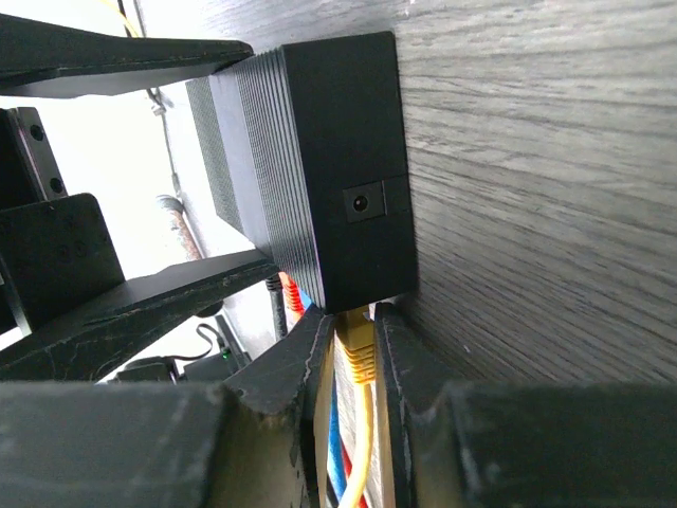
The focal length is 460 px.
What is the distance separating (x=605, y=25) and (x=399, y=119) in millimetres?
54

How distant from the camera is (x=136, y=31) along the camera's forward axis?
0.579 meters

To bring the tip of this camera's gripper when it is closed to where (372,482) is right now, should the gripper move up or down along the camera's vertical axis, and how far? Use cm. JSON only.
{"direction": "down", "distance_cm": 8.9}

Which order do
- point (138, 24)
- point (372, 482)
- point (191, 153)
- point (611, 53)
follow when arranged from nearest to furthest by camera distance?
1. point (611, 53)
2. point (372, 482)
3. point (191, 153)
4. point (138, 24)

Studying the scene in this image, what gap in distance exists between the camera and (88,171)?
2.277ft

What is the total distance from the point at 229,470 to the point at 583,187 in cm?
6.5

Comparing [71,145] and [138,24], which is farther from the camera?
[71,145]

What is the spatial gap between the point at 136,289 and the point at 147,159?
0.611m

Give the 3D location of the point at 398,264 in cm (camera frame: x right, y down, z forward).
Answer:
(1.6, 0.3, 12.2)

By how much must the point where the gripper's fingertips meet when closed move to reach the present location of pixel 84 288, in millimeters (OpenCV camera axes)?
(-102, -4, 29)

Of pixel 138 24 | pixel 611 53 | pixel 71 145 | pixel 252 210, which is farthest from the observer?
pixel 71 145

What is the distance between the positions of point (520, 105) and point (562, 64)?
0.010 metres

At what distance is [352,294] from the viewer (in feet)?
0.399

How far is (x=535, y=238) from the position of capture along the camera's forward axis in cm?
8.4

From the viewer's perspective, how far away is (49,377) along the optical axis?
0.135 m

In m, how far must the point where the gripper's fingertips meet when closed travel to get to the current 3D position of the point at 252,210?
0.053

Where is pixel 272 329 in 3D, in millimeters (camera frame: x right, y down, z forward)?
(-51, 59, 363)

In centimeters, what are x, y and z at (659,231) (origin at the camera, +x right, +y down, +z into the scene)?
(4.6, -0.3, 6.2)

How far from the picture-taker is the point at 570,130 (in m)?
0.071

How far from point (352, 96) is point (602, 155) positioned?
2.24 inches

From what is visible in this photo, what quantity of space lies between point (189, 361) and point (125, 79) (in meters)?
0.508

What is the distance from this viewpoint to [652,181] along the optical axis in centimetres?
6.1

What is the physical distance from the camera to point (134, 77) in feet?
0.497

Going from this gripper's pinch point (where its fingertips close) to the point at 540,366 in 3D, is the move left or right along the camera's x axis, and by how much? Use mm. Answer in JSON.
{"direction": "right", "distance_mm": 36}

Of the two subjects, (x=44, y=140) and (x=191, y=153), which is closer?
(x=44, y=140)

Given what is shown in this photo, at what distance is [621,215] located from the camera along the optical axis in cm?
6.7

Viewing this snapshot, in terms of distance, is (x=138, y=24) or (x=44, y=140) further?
(x=138, y=24)
